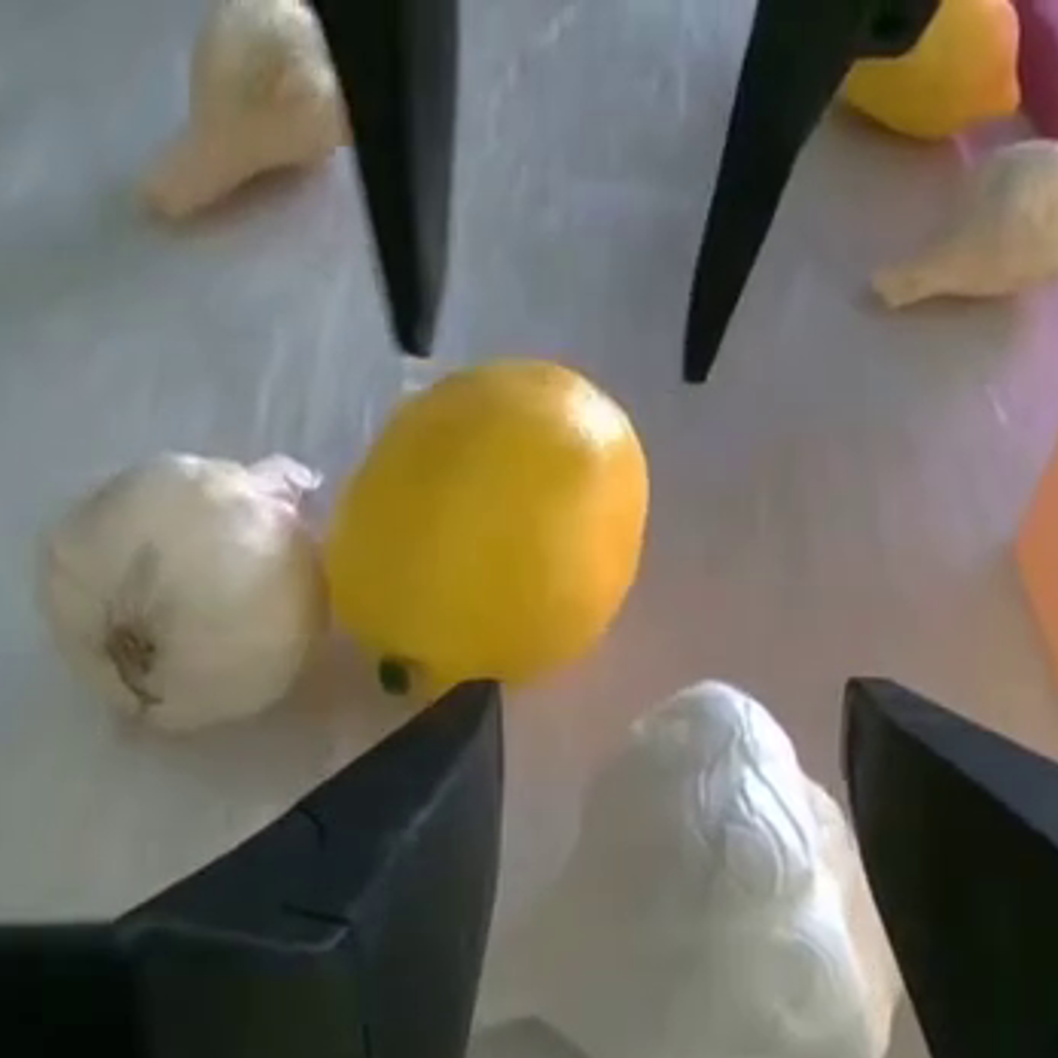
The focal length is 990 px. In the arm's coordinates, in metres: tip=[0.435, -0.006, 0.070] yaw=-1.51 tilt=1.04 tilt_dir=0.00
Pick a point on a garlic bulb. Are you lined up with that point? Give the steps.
Garlic bulb: pixel (730, 839)
Spot straight below the gripper: (652, 831)
Gap right in the image ≈ 0.009 m
Gap up in the image ≈ -0.004 m
Image right, in the arm's axes = (cos(yaw), sin(yaw)) = (cos(-1.51), sin(-1.51)) = (0.061, -0.998)
Image up, in the arm's axes = (-sin(yaw), cos(yaw)) = (0.998, 0.061)
Move = gap right * image right + gap up * image up = 0.009 * (0.061, -0.998) + (-0.004) * (0.998, 0.061) = (-0.003, -0.009) m
New position = tip + move = (0.435, -0.006) + (-0.003, -0.009) = (0.432, -0.015) m
Length of the move = sqrt((-0.003)^2 + (-0.009)^2) = 0.009 m
Lined up (within 0.02 m)? 0.009 < 0.02, so yes
